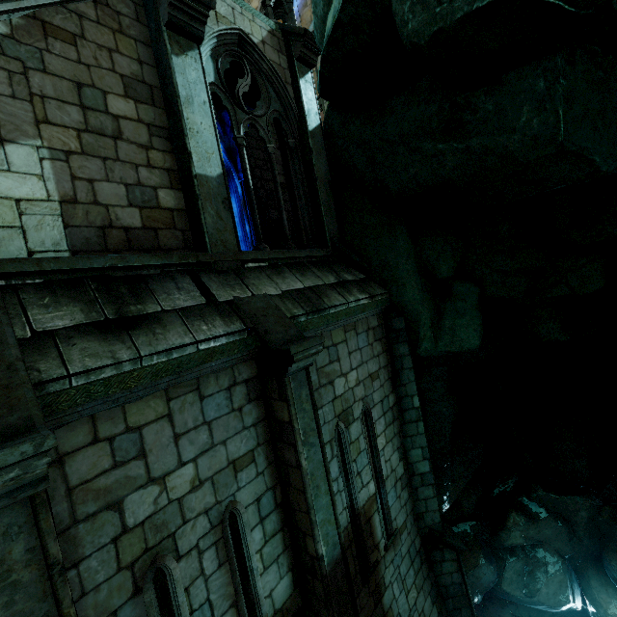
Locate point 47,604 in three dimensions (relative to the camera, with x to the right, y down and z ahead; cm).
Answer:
(-196, 222, 231)

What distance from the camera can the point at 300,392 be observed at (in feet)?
14.7

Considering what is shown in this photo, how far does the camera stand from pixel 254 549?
4.25 m

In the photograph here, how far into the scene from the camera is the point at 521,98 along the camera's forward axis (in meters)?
3.58

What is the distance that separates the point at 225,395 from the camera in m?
4.20

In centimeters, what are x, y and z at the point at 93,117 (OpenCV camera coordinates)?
(-300, -266, 429)

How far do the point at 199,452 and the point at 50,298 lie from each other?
2421 millimetres

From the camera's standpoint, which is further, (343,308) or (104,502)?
(343,308)

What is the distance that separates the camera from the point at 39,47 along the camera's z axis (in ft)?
12.9

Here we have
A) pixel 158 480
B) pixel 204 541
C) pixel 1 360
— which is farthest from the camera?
pixel 204 541

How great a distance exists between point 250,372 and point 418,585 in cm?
713

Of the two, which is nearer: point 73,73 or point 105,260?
point 105,260

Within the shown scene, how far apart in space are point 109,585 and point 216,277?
3.73m

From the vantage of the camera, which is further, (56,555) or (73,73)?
(73,73)

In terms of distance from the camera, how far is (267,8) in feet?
23.2

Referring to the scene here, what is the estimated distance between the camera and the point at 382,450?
22.7 feet

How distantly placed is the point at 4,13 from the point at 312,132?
5.25 metres

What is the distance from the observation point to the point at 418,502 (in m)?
7.71

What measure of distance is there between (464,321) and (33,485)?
25.6 feet

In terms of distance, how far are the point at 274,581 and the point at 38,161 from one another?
6442 millimetres

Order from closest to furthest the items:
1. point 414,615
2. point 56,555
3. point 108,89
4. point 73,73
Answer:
point 56,555, point 73,73, point 108,89, point 414,615

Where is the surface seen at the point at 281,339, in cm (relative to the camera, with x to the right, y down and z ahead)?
(-39, 45, 441)

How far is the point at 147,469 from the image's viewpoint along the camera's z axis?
340 centimetres
